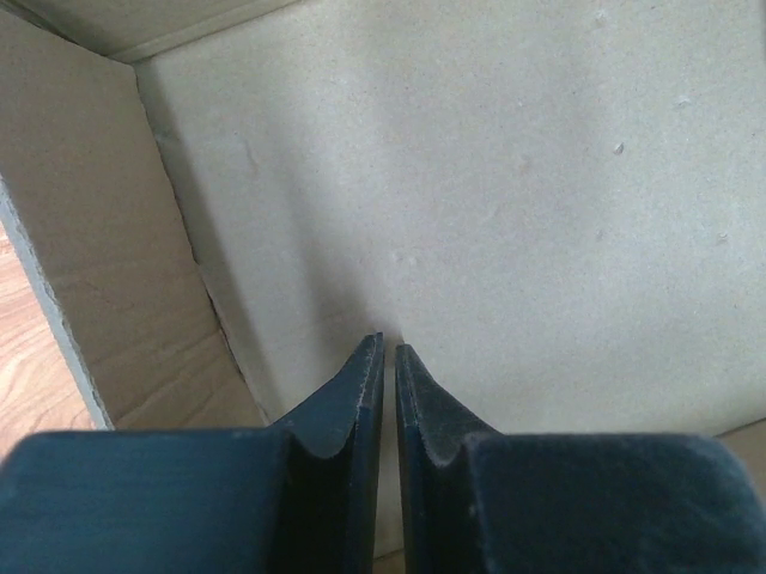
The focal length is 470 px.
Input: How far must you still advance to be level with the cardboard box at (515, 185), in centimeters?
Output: 3.7
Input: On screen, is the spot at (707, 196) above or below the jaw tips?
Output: above
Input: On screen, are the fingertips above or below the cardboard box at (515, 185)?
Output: below
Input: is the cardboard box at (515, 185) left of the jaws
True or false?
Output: false
